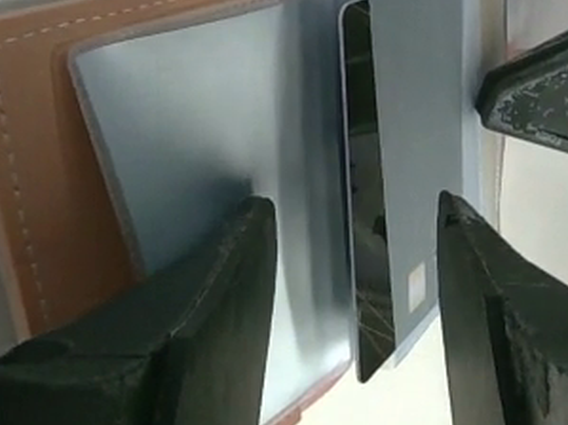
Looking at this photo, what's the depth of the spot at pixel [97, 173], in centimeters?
12.6 cm
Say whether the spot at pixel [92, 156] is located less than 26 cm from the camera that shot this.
yes
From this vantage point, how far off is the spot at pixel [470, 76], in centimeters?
18.8 cm
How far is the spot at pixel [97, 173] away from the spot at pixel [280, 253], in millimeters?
53 mm
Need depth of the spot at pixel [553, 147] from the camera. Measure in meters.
0.189 m
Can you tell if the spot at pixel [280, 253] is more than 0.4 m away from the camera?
no
